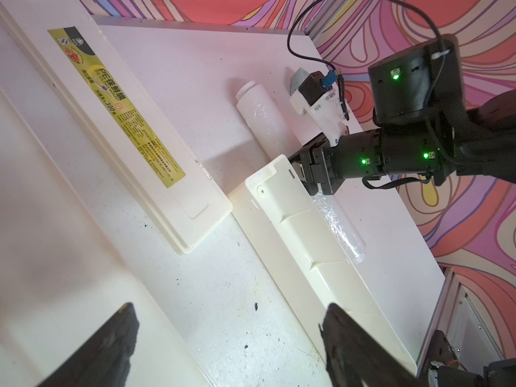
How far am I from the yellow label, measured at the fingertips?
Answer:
30.3 cm
